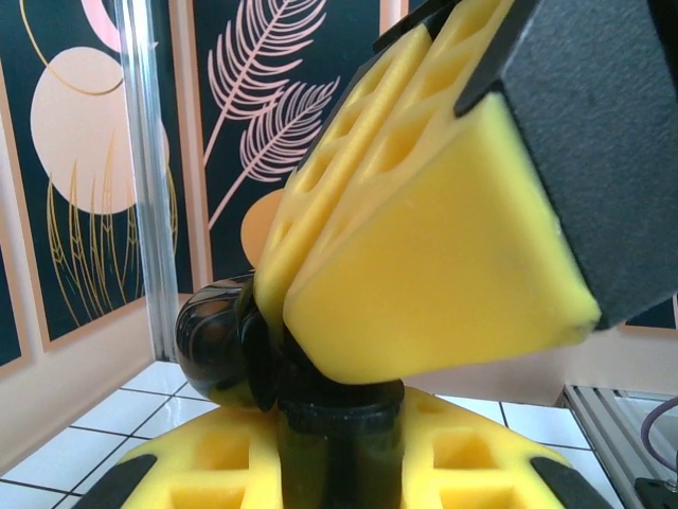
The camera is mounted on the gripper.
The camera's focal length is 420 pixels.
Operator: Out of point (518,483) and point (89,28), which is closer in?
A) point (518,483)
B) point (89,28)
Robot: A) point (518,483)
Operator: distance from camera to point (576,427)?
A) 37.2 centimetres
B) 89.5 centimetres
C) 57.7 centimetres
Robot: C) 57.7 centimetres
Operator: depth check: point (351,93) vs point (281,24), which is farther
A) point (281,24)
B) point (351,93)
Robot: A) point (281,24)
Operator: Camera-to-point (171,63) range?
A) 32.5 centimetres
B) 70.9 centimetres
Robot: B) 70.9 centimetres
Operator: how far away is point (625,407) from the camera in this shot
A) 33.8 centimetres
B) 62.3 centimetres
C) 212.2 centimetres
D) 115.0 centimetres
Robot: B) 62.3 centimetres
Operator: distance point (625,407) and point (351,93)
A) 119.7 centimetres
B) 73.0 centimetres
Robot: B) 73.0 centimetres
